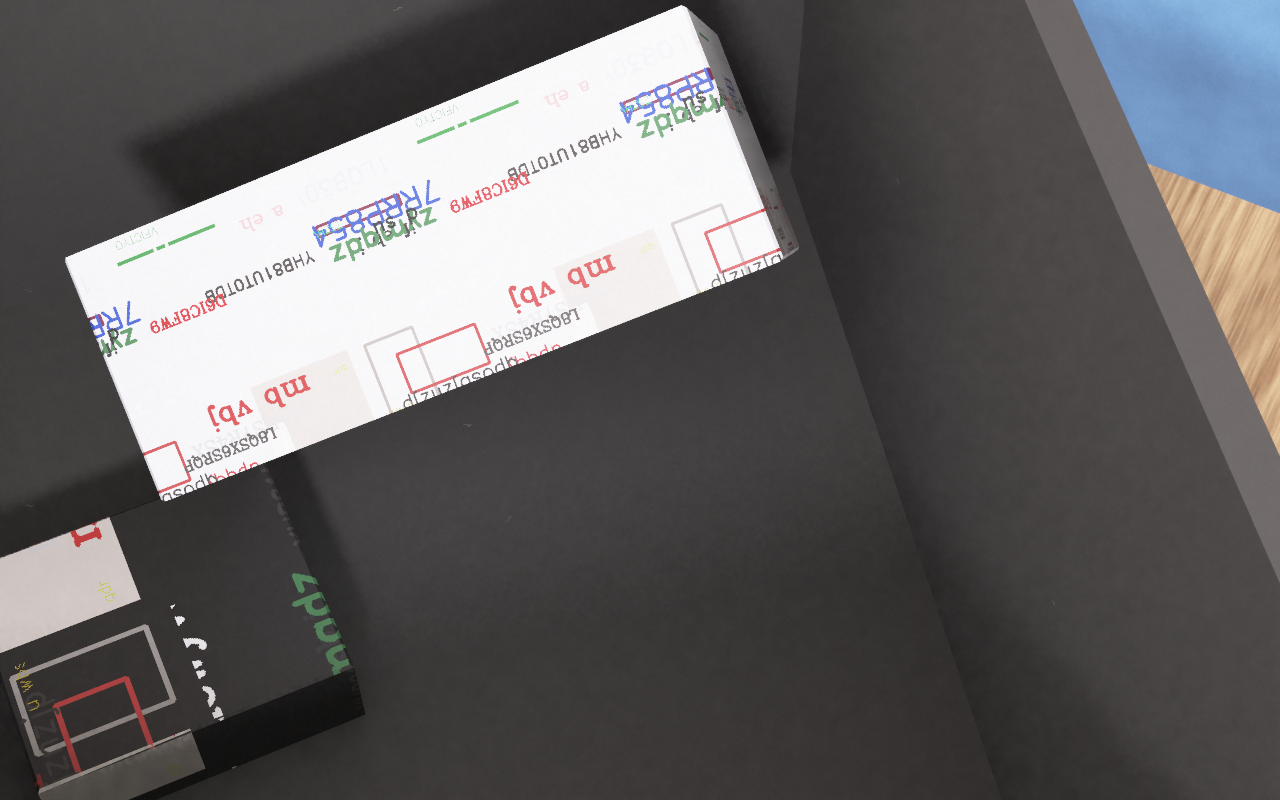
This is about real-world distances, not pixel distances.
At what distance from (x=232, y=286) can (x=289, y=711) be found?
120 millimetres

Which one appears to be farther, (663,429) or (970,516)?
(663,429)

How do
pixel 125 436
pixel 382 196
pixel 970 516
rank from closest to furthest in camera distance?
1. pixel 382 196
2. pixel 970 516
3. pixel 125 436

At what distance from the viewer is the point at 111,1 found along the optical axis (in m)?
0.58

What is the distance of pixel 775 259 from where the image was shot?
20.12 inches

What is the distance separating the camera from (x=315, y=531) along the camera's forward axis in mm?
632

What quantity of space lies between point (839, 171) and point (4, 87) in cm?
23.2

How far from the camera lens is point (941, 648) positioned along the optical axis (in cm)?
61.0

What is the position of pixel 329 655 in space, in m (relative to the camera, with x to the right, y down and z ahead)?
(-0.080, 0.066, 0.577)

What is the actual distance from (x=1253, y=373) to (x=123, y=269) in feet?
1.10

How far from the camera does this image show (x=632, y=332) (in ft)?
2.20

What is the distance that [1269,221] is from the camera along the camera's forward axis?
0.70 m

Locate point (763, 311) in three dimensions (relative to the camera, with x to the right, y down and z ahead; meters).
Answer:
(0.037, -0.027, 0.675)

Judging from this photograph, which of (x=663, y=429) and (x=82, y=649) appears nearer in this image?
(x=82, y=649)

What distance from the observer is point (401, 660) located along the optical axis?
0.61m

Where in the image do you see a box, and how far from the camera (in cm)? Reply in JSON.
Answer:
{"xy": [434, 252], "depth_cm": 52.0}

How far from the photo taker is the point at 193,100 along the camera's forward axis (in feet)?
2.04

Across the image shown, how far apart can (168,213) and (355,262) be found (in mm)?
155
